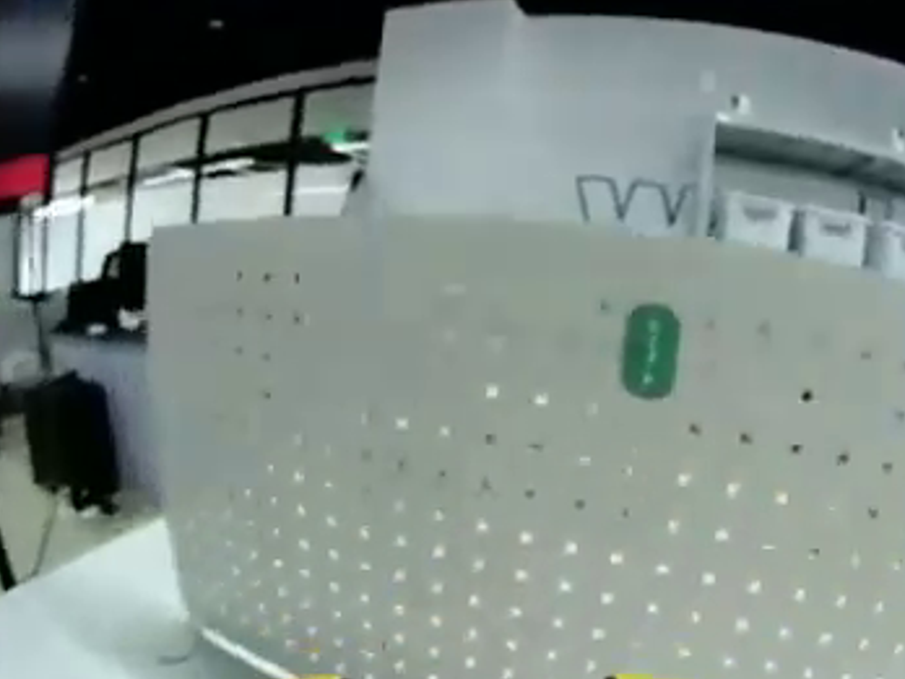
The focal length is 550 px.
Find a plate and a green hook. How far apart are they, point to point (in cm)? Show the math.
Plate: pixel (674, 560), depth ≈ 26.8 cm
Green hook: pixel (651, 352), depth ≈ 24.8 cm
Difference in the image plane ≈ 10.7 cm
Depth difference = 26.8 − 24.8 = 2.0 cm
Straight-line distance = √(difference in the image plane² + depth difference²) = √(10.7² + 2.0²) = 10.9 cm
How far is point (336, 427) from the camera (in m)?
0.329
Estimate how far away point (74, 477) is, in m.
2.142
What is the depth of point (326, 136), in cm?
343.1
